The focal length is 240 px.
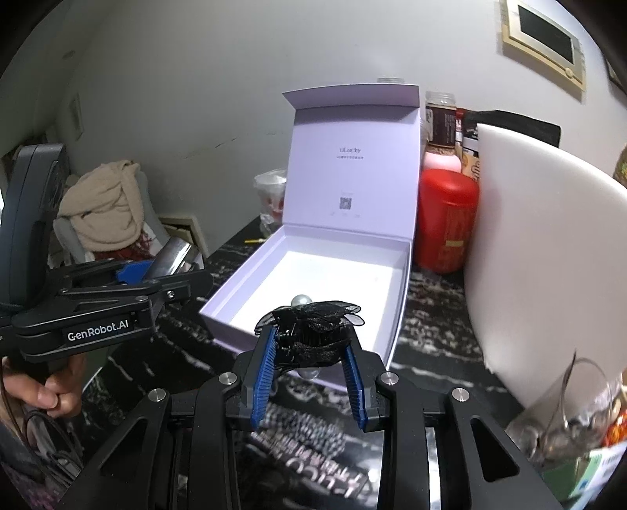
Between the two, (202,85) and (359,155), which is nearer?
(359,155)

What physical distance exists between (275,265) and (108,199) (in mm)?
762

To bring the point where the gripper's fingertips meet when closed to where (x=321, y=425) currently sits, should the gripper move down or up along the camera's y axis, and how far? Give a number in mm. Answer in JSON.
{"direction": "down", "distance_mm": 104}

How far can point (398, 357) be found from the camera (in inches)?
10.18

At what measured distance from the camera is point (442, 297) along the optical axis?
1.053ft

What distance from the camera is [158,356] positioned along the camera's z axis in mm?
285

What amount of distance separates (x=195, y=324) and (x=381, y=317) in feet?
0.889

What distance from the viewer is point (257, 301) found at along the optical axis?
35.8cm

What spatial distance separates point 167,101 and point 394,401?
1.029 m

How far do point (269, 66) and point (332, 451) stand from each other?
29.35 inches

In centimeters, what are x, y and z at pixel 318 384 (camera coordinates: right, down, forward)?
(1.1, 12.8, 24.5)

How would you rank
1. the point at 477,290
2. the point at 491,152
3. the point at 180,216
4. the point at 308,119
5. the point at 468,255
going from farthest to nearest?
1. the point at 180,216
2. the point at 308,119
3. the point at 468,255
4. the point at 477,290
5. the point at 491,152

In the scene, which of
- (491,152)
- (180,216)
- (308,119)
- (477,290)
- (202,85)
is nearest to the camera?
(491,152)

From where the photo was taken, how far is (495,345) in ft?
0.697

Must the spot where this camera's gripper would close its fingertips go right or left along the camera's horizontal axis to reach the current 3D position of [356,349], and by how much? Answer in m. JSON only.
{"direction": "right", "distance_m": 0.018}

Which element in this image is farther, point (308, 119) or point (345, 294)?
point (308, 119)

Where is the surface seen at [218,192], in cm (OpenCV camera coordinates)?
(-32.4, -26.8, 79.0)

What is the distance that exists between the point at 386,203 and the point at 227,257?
0.320 m

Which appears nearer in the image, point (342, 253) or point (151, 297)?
point (151, 297)

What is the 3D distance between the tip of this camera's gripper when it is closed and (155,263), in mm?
122

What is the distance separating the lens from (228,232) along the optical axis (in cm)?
88.5

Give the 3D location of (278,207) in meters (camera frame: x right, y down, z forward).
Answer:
(-0.056, -0.113, 0.440)

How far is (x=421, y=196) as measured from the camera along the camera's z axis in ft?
1.057

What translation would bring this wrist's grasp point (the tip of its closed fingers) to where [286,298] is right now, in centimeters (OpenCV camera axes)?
(-3.4, 0.9, 22.5)

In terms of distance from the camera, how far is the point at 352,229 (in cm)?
37.6

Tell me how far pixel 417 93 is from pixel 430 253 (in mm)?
253

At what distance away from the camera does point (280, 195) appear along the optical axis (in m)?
0.426
